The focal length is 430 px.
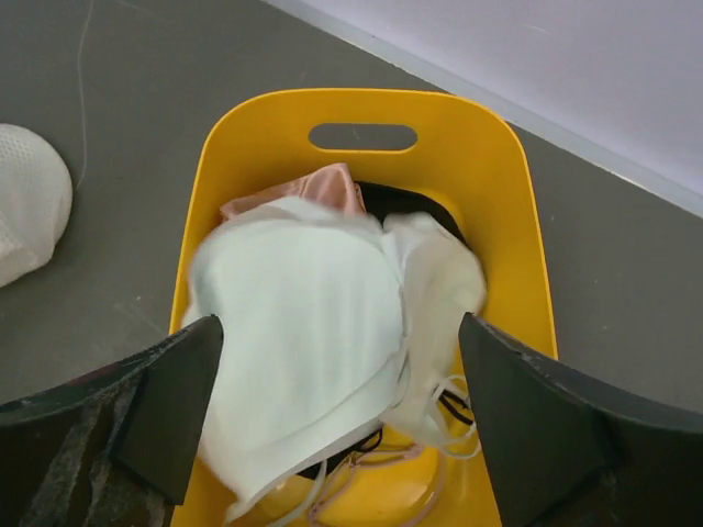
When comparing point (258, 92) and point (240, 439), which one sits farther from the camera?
point (258, 92)

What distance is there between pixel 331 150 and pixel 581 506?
0.979 feet

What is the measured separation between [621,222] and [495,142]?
7.33 inches

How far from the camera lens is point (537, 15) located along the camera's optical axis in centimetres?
35.4

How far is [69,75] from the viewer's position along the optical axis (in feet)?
1.410

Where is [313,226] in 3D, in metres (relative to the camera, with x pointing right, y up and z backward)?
(-0.023, 0.025, -0.265)

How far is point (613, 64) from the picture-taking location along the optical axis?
0.353 meters

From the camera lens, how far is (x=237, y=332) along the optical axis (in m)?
0.249

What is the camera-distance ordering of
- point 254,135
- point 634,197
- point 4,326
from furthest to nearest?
point 634,197, point 4,326, point 254,135

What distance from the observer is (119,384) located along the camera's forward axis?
0.281ft

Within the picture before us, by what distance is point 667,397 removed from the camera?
0.344m

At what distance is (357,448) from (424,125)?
0.780 feet

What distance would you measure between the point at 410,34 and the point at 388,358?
1.174 ft

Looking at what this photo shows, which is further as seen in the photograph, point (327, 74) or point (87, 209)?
point (327, 74)

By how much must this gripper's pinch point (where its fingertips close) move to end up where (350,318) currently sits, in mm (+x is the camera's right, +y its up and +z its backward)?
(4, -9, -91)

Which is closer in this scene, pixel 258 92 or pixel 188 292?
pixel 188 292

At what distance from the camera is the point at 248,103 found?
0.921ft

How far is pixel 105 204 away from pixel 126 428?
0.361 meters

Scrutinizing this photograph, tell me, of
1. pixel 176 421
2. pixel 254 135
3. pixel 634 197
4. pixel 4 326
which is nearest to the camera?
pixel 176 421

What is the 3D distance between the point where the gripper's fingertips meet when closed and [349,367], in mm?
98

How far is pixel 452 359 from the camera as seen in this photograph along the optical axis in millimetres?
300

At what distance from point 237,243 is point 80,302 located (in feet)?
0.627

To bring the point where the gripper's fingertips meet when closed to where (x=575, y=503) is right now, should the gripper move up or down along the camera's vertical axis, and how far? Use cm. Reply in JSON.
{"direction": "down", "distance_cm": 2.2}

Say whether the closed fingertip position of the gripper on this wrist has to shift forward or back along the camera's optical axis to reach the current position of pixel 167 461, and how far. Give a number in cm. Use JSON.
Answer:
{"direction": "back", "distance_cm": 4.6}

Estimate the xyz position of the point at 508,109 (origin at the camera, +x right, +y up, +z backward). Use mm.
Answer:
(159, 160, -433)

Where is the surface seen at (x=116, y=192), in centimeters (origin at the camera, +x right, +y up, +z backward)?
(-21.4, 6.8, -39.0)

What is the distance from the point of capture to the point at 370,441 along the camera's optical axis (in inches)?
12.49
